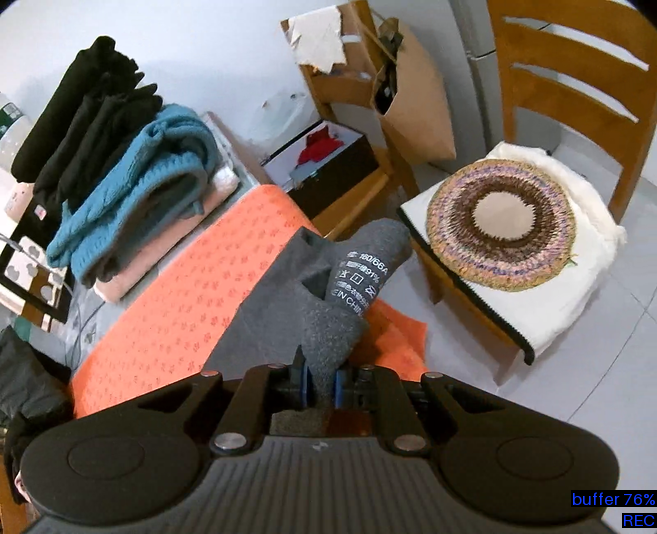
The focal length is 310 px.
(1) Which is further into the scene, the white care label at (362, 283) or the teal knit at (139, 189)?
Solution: The teal knit is further away.
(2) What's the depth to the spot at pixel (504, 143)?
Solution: Approximately 617 millimeters.
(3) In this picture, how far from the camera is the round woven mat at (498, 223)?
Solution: About 545 millimeters from the camera.
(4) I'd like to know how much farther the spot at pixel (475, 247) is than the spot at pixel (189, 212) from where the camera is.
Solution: About 175 millimeters further away.
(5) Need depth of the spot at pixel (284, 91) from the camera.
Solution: Maybe 938 millimeters.
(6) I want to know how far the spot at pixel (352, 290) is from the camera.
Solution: The spot at pixel (352, 290) sits about 152 millimeters away.
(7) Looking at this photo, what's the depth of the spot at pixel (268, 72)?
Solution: 866 millimeters or so.
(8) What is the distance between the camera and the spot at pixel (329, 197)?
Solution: Somewhere near 800 millimeters.
